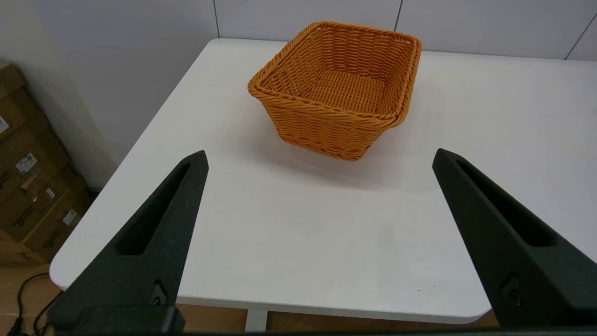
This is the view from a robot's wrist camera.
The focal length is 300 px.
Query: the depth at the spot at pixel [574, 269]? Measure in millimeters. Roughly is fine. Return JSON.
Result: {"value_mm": 68}
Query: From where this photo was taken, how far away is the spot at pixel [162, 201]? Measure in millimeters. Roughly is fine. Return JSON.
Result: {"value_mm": 91}
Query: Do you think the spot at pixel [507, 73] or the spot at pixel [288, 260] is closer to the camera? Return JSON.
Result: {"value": "spot at pixel [288, 260]"}
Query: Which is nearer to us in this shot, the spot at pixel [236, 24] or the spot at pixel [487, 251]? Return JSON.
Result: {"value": "spot at pixel [487, 251]"}
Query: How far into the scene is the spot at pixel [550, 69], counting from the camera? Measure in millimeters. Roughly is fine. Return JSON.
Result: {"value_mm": 643}
